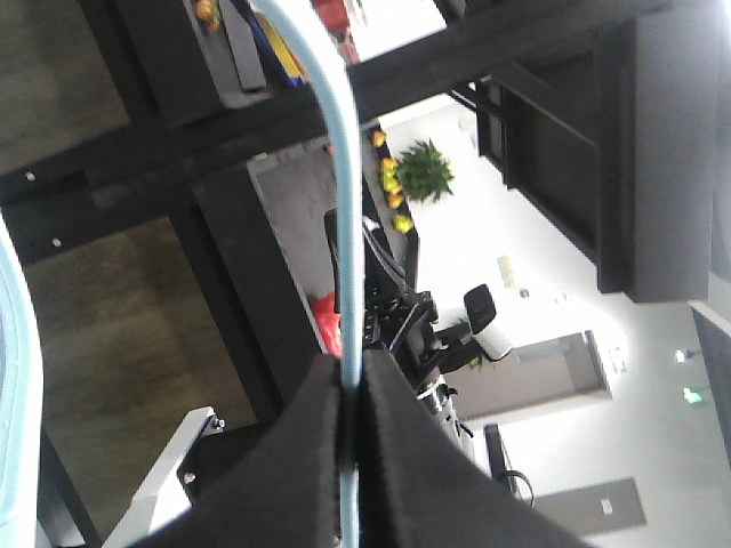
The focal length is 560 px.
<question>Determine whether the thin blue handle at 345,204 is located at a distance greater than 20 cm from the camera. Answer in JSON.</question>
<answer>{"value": false}</answer>
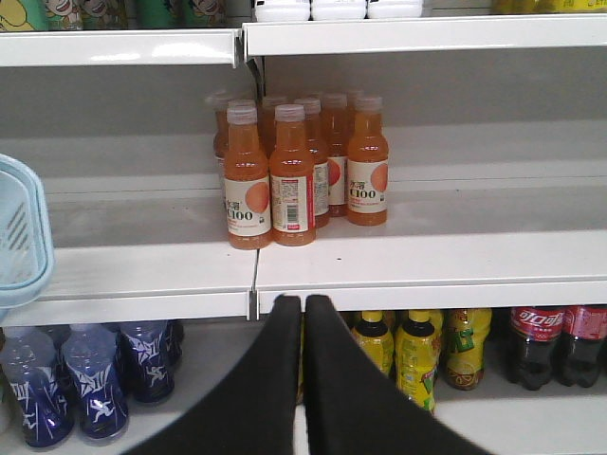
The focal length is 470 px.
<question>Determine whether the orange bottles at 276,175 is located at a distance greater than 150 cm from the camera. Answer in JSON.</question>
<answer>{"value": false}</answer>
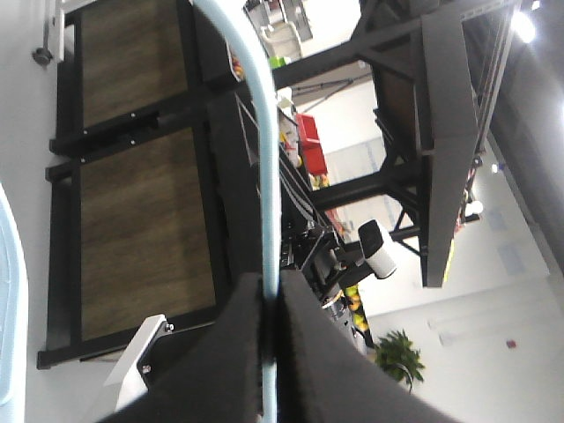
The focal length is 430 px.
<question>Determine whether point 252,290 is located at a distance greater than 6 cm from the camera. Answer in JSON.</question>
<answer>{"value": true}</answer>
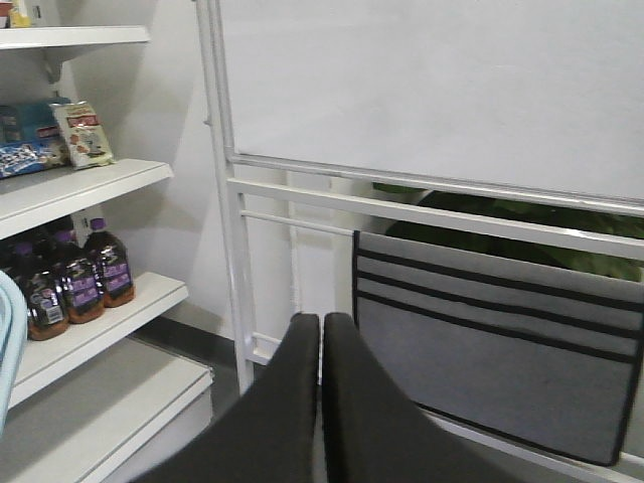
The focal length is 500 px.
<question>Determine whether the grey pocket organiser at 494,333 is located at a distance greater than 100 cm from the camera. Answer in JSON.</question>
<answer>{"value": false}</answer>
